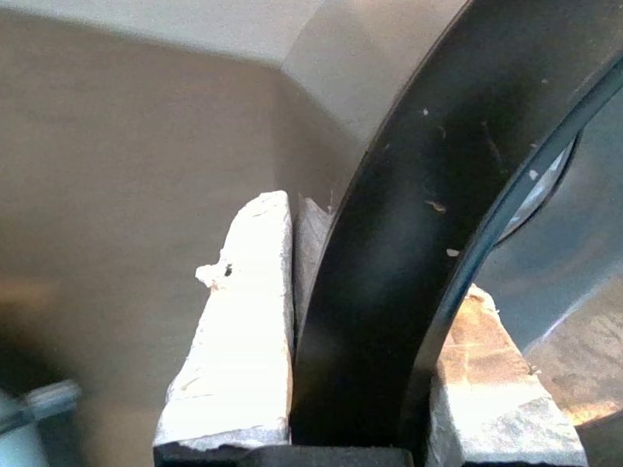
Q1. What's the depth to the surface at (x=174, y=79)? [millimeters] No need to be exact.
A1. 696

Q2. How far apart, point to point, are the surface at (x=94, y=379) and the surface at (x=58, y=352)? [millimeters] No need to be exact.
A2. 70

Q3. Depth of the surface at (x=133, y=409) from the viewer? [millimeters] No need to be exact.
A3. 781

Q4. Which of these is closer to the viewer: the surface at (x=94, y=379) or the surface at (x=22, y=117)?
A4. surface at (x=22, y=117)

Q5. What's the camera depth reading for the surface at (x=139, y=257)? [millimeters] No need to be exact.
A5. 731

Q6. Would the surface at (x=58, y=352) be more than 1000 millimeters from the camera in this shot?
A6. no

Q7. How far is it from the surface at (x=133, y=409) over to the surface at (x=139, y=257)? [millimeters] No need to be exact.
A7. 251

